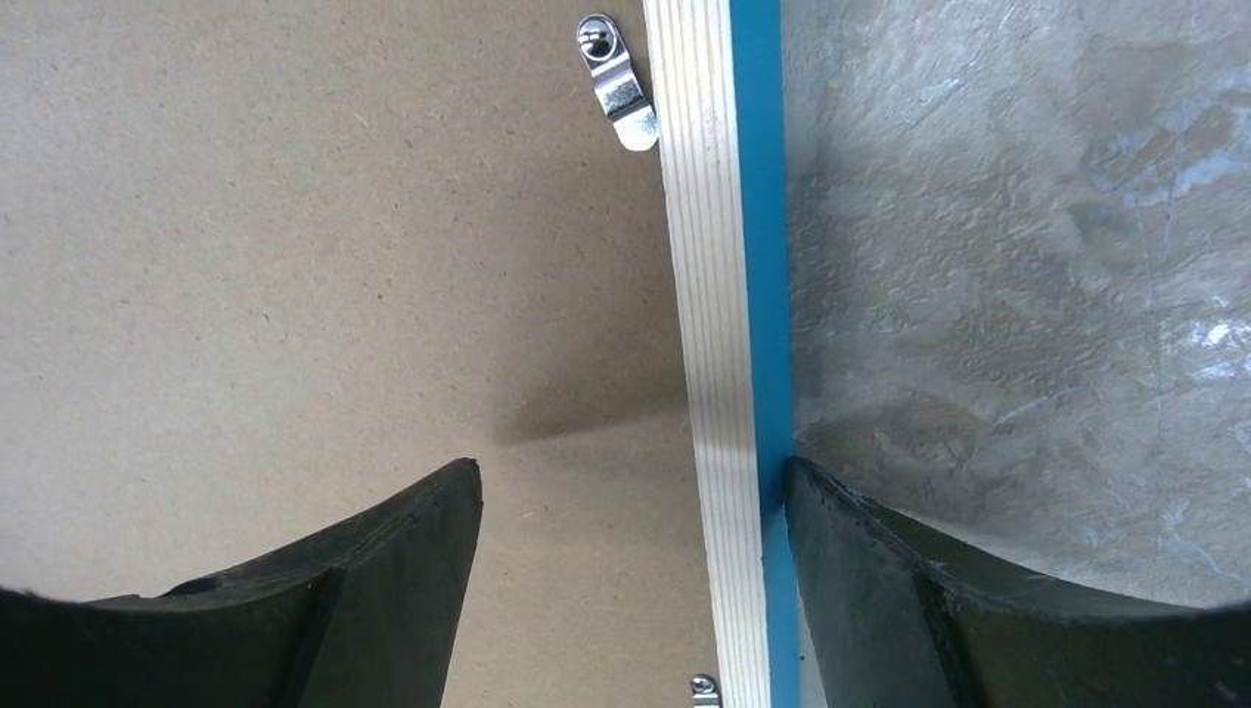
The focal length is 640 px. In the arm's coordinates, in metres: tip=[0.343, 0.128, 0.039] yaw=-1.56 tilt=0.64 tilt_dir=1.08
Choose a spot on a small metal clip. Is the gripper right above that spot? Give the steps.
Small metal clip: pixel (601, 44)
Going straight down, the gripper lands at: (676, 430)
Offset right in the picture ≈ -0.019 m
Offset up in the picture ≈ 0.088 m
Picture right, in the arm's axes = (cos(yaw), sin(yaw)) = (cos(-1.56), sin(-1.56)) = (0.011, -1.000)
Picture up, in the arm's axes = (-sin(yaw), cos(yaw)) = (1.000, 0.011)
Move = offset right · picture right + offset up · picture up = -0.019 · (0.011, -1.000) + 0.088 · (1.000, 0.011) = (0.088, 0.020) m
New position = tip + move = (0.343, 0.128) + (0.088, 0.020) = (0.431, 0.148) m
Distance to move = √(0.088² + 0.020²) = 0.090 m
Lined up (within 0.02 m)? 0.090 ≥ 0.02, so no
